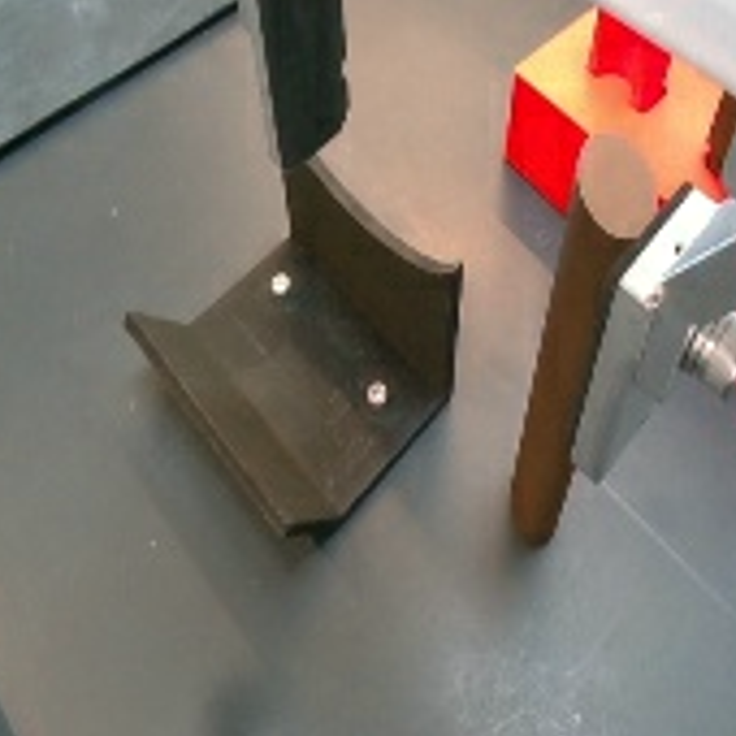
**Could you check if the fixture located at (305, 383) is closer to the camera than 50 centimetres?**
Yes

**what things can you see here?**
black bracket, brown rod, red and orange block, metal gripper parts, grey surface

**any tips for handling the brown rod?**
grip it firmly around its sides and keep it steady so it doesn't slip or roll away.

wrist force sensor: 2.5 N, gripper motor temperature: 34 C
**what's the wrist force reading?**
2.5 N

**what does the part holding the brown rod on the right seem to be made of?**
it looks like silvery metal.

